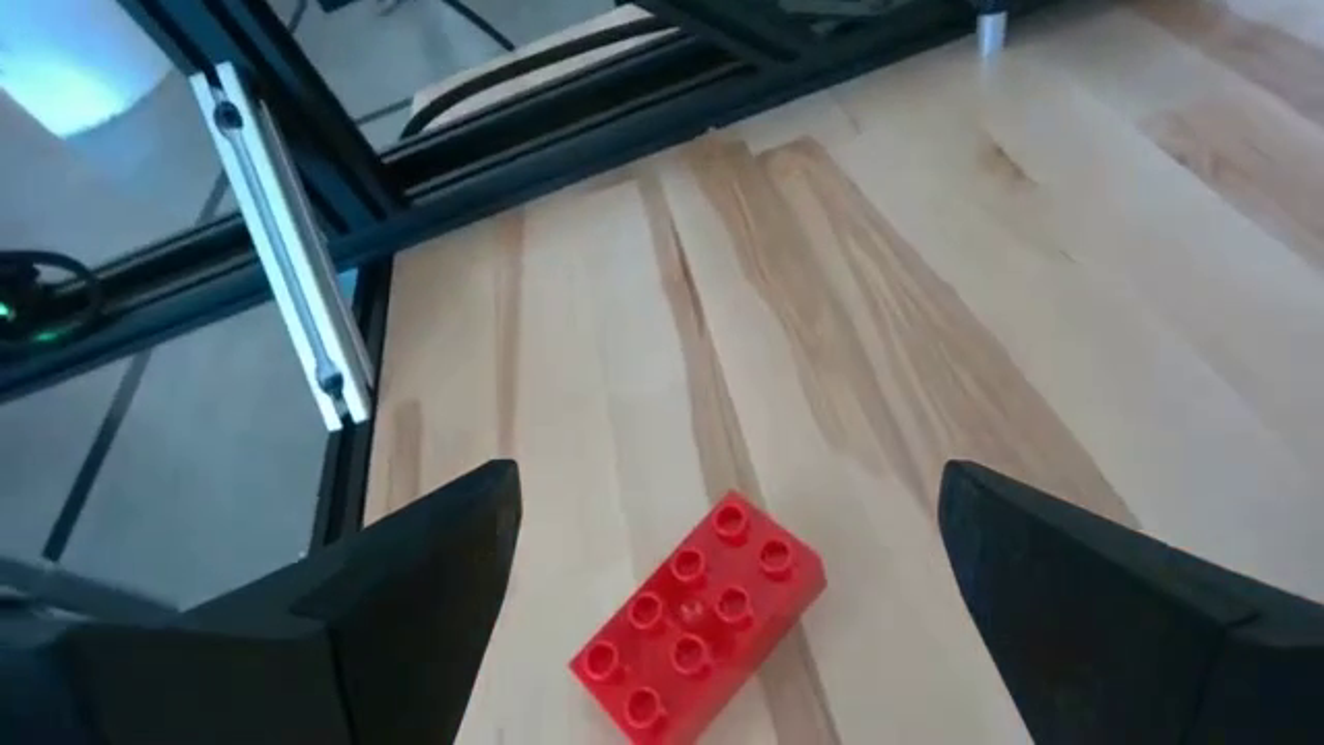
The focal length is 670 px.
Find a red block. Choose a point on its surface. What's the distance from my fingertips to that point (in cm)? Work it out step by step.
Where the fingertips would meet: at (735, 489), depth ≈ 10.9 cm
Red block: at (669, 659), depth ≈ 15.4 cm
Ahead = object depth - fingertip depth = 15.4 - 10.9 = 4.5 cm
Right of the fingertips ≈ -1.1 cm
Down from the fingertips ≈ 4.7 cm
Distance = √(ahead² + right² + down²) = √(4.5² + (-1.1)² + 4.7²) = 6.6 cm
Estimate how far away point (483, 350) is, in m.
0.26
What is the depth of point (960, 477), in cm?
10.0
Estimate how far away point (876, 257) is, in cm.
23.5
